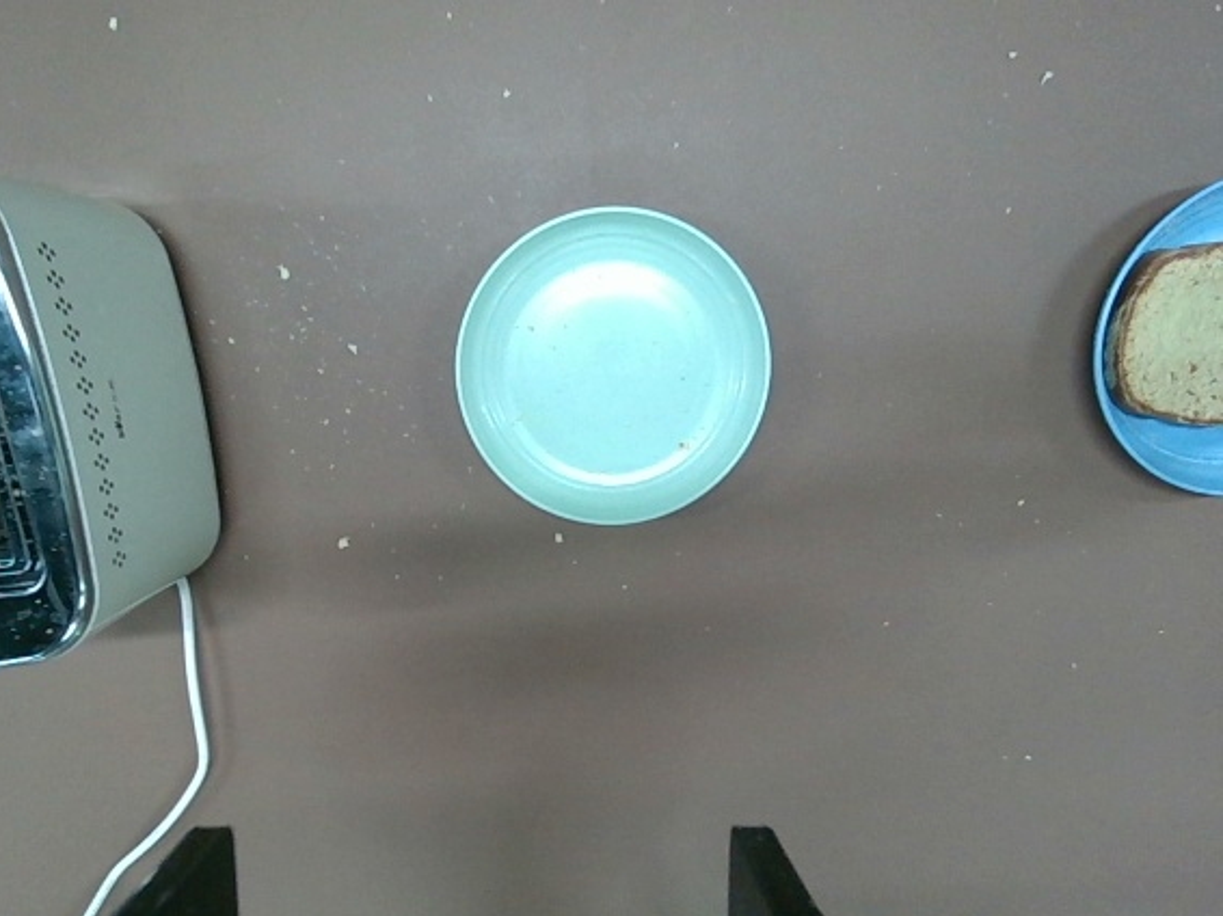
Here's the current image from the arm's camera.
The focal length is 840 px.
- On which side should I place a label so it sits over the bread seen at (x=1167, y=325), left or right?
= right
- Of the toaster seen at (x=16, y=322) or the bread seen at (x=1167, y=325), which one would someone be wrong to call the one on the left in this photo?
= the bread
- Stitching this image onto the left end of a panorama, would the toaster seen at (x=16, y=322) sit nearer the stitch line than the far edge?
= no
